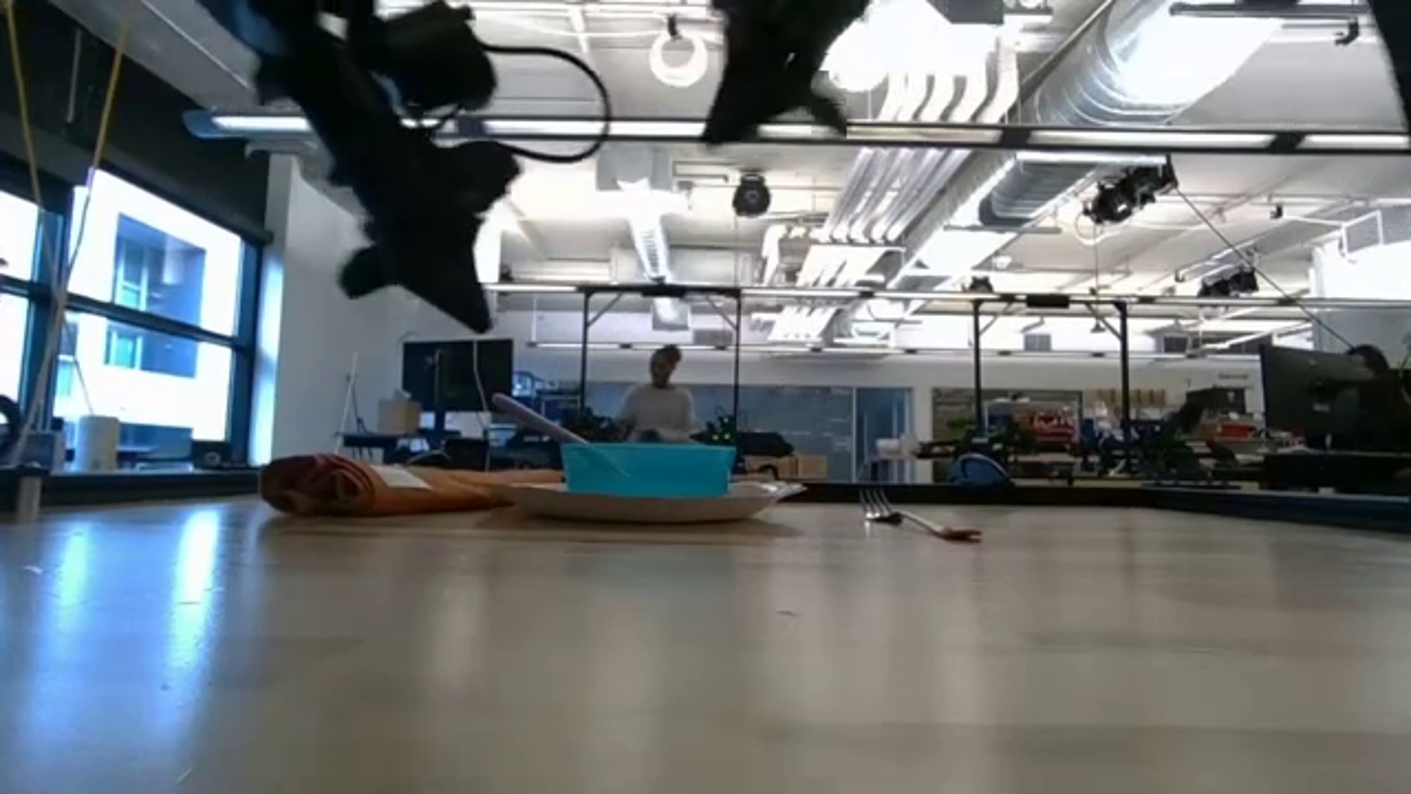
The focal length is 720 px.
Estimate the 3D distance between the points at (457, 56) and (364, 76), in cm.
6.5
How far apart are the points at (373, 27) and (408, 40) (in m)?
0.025
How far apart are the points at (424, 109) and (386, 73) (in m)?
0.032
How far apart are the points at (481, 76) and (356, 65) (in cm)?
8.6
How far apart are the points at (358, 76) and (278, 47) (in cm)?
6.1
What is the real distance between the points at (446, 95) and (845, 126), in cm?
30.5
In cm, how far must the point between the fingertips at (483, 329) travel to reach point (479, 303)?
2.0
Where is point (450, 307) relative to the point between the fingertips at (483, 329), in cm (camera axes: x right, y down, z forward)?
-2.1, -1.5, -1.0
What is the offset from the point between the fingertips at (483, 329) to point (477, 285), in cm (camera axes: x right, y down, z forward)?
-0.2, -3.1, -1.0
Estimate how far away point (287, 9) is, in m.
0.458
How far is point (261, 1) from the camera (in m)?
0.446
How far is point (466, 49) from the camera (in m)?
0.514
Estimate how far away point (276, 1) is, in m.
0.453
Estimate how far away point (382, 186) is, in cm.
48.0
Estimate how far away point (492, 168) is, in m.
0.455
